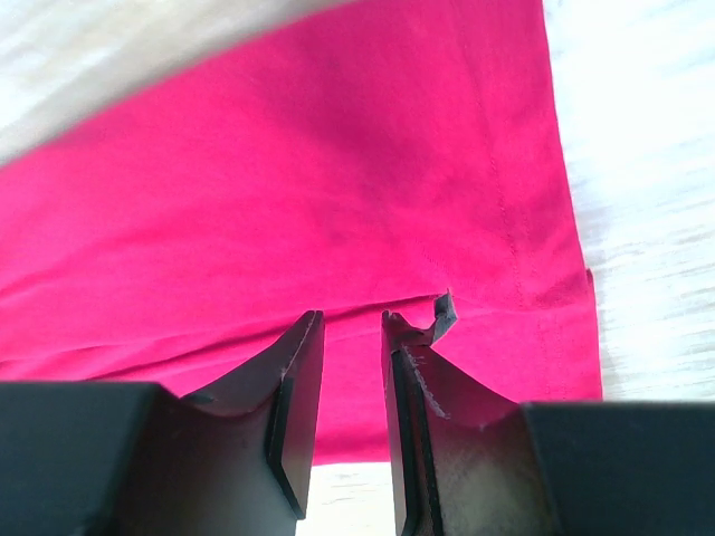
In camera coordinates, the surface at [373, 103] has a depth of 14.8 cm.
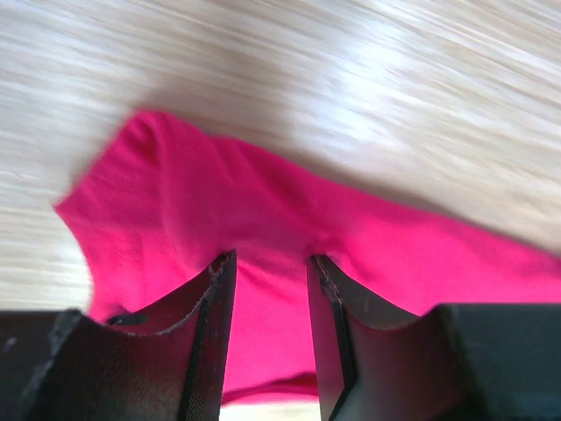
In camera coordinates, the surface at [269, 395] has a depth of 24.4 cm.
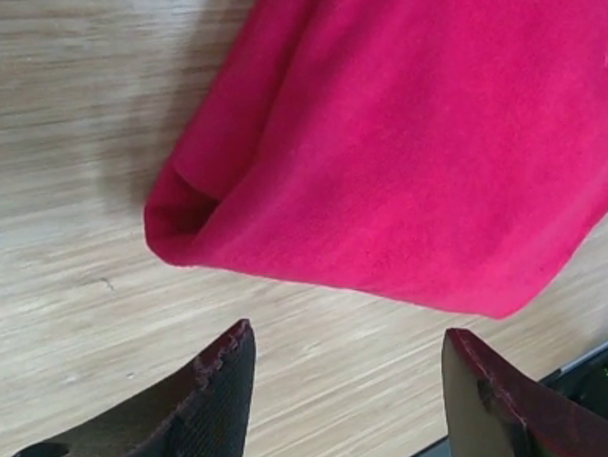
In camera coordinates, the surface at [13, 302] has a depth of 17.2 cm.
